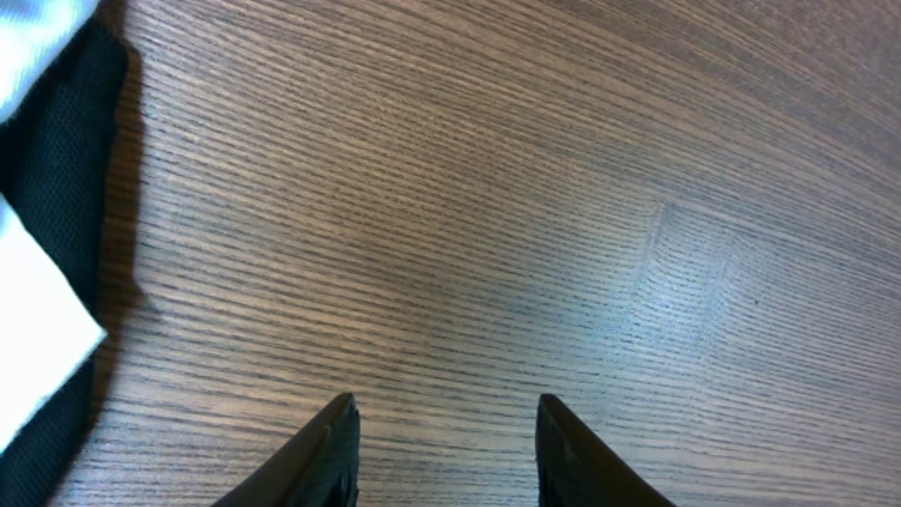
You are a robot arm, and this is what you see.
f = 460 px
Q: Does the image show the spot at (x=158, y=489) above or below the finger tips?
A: In the image, the spot at (x=158, y=489) is below the finger tips.
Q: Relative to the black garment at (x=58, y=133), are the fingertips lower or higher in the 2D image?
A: In the 2D image, the fingertips appear lower than the black garment at (x=58, y=133).
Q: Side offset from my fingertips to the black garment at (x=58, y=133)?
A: About 3.0 inches to the left, I think.
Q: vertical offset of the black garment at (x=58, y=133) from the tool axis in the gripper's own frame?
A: Roughly 2.1 inches up.
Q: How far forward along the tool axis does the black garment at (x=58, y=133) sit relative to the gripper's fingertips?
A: Roughly 0.8 inches ahead of the tips.
